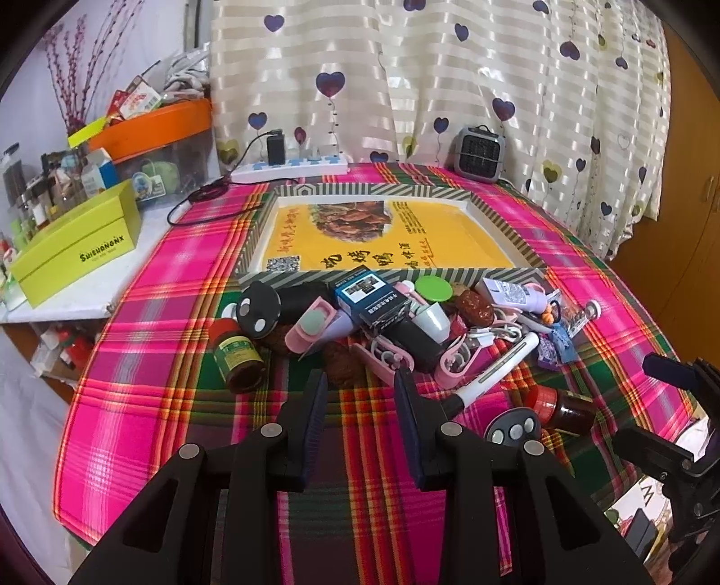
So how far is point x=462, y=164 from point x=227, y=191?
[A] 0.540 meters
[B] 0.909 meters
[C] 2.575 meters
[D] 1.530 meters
[A] 0.540 meters
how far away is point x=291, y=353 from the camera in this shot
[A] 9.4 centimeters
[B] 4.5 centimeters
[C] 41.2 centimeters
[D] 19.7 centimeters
[D] 19.7 centimeters
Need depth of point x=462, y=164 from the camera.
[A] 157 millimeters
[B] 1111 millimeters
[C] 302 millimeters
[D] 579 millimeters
[D] 579 millimeters
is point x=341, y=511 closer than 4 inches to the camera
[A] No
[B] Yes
[A] No
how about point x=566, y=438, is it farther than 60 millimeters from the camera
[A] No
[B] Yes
[B] Yes
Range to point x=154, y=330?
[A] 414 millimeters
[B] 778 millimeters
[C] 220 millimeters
[C] 220 millimeters
